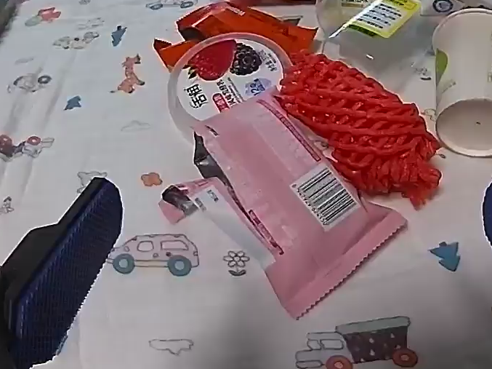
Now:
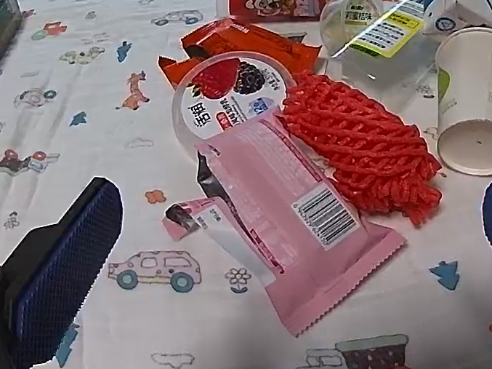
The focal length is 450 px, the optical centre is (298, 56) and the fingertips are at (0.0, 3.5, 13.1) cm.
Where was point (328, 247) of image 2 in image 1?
[327, 228]
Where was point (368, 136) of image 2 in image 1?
[367, 114]
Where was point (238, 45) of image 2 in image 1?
[233, 27]
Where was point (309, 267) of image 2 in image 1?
[309, 248]
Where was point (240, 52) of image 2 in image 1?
[237, 34]
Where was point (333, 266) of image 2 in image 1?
[333, 247]
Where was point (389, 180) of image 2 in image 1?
[389, 159]
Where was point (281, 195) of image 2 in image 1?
[280, 175]
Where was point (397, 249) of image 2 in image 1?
[397, 229]
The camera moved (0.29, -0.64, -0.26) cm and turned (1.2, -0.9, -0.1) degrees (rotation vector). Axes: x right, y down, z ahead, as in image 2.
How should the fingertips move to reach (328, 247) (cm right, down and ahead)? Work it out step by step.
Match in image 1: (327, 228)
Lens distortion: too large to triangulate
Depth ≈ 21.2 cm
Right of the camera ≈ 1.5 cm
Down from the camera ≈ 9.7 cm
Offset = (right, down, depth) - fingertips = (1.5, 9.7, 21.2) - (0.0, 3.5, 13.1) = (1.5, 6.2, 8.1) cm
Would the fingertips close on that exact spot? no
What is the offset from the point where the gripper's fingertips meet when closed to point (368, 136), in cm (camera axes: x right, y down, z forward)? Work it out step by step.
Match in image 1: (367, 114)
Lens distortion: small
Corrected for the turn = (367, 114) rotated by (-1.2, 0.9, 0.1) degrees = (374, 124)
Parallax in y = 124 - 136 = -12 px
Pixels from centre = 124 - 56 = 68 px
Depth = (focal length × move down - pixels from centre × move ahead) / parallax = (450 × (-0.64) - 68 × (-0.26)) / (-12) = (-288 - (-17.68)) / (-12) = -270.32 / (-12) = 22.5 cm
Right of the camera = (x - centre x) × depth / focal length = (368 - 298) × 22.5 / 450 = 3.5 cm
Down from the camera = (y - centre y) × depth / focal length = (136 - 56) × 22.5 / 450 = 4.0 cm
Offset = (right, down, depth) - fingertips = (3.5, 4.0, 22.5) - (0.0, 3.5, 13.1) = (3.5, 0.5, 9.4) cm
Would the fingertips close on that exact spot? no
